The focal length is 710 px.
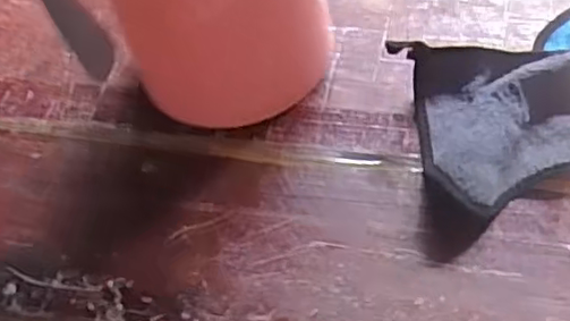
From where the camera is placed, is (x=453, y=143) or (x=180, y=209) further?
(x=180, y=209)

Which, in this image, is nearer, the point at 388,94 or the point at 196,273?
the point at 196,273

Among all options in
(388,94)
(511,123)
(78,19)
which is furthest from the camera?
(388,94)

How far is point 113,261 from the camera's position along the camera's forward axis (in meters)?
0.445

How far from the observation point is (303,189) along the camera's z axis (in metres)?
0.454

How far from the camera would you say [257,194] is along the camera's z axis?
459 millimetres

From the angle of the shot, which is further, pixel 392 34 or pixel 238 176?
pixel 392 34

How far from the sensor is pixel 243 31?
0.451 metres

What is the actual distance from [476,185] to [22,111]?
0.327 metres

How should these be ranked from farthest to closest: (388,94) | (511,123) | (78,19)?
(388,94) → (511,123) → (78,19)

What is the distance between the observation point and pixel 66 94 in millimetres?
531

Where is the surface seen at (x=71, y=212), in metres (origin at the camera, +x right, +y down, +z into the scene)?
(-0.133, 0.032, 0.469)

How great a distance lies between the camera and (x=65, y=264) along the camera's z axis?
1.475 ft

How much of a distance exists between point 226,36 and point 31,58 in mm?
184

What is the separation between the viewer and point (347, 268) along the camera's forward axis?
0.421 metres

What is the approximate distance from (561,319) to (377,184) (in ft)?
0.446

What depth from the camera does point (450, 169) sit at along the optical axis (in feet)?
1.320

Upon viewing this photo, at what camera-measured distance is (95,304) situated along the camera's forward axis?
0.432 metres

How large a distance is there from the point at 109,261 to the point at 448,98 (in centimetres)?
23.9

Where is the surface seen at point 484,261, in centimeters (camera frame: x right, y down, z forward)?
(11.7, 5.9, 40.7)

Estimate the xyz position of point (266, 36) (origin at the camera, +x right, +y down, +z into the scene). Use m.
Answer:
(-0.011, -0.080, 0.456)

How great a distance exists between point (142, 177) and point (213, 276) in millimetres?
90

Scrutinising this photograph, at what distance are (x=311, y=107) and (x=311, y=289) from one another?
0.440 ft
